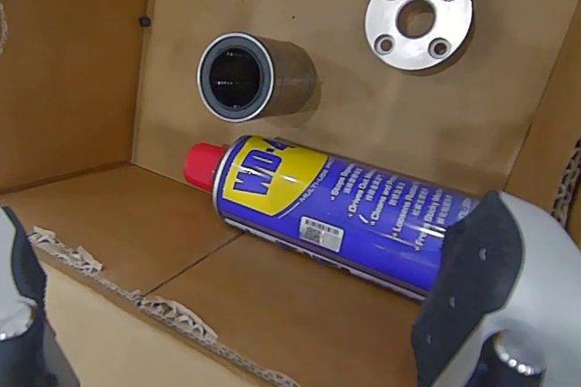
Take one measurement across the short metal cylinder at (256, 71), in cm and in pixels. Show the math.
Physical size: about 4.5 cm
Edge pixels: (256, 37), (256, 117)
Size in the image = 117 - 37 = 80 px
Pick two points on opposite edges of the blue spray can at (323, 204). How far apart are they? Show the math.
Physical size: about 6.2 cm
Edge pixels: (307, 254), (339, 158)
Size in the image = sqrt((339 - 307)^2 + (254 - 158)^2) = 101 px
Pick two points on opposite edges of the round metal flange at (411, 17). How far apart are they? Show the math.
Physical size: about 5.8 cm
Edge pixels: (365, 17), (472, 17)
Size in the image = 472 - 365 = 107 px
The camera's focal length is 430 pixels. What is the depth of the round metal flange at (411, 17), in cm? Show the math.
Depth = focal length * physical size / size in the image = 430 * 5.8 / 107 = 23.3 cm
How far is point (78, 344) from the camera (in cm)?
22.8
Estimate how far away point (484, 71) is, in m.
0.247
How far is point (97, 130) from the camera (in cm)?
34.7
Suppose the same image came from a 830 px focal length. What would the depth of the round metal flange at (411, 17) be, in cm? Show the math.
Depth = focal length * physical size / size in the image = 830 * 5.8 / 107 = 45.0 cm
